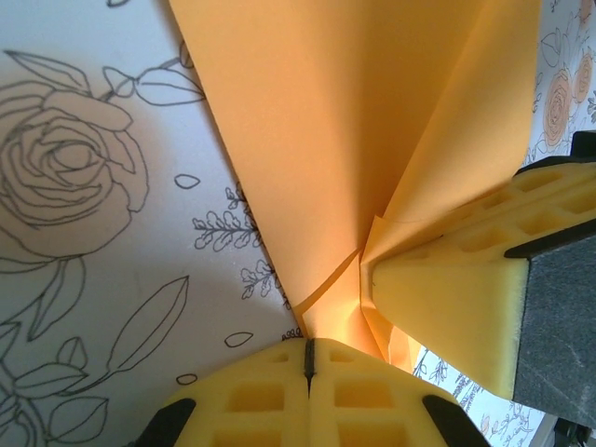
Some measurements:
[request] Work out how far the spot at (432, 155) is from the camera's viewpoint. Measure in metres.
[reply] Maybe 0.090m.
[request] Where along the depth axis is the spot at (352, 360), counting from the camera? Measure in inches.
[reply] It's 3.0in away.
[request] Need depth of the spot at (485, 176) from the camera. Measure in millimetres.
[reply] 92mm, roughly.
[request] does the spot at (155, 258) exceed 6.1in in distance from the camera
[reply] No.
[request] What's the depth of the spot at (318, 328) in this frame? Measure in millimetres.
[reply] Roughly 94mm from the viewpoint.
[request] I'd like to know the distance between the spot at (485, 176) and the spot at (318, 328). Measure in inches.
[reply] Close to 2.3in.
